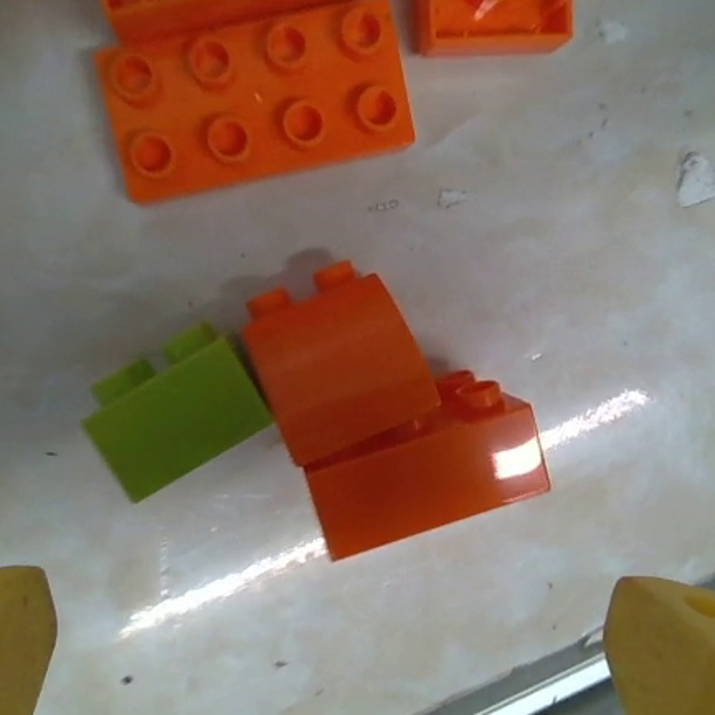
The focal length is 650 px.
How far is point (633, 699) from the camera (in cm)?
8.7
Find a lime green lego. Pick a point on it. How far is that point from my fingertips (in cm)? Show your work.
Where the fingertips would meet: pixel (331, 604), depth ≈ 9.4 cm
Lime green lego: pixel (162, 423), depth ≈ 12.2 cm
Ahead = object depth - fingertip depth = 12.2 - 9.4 = 2.8 cm
Right of the fingertips ≈ -3.2 cm
Down from the fingertips ≈ -2.4 cm
Straight-line distance = √(ahead² + right² + down²) = √(2.8² + (-3.2)² + (-2.4)²) = 4.9 cm
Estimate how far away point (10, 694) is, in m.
0.08
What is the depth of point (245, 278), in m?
0.15
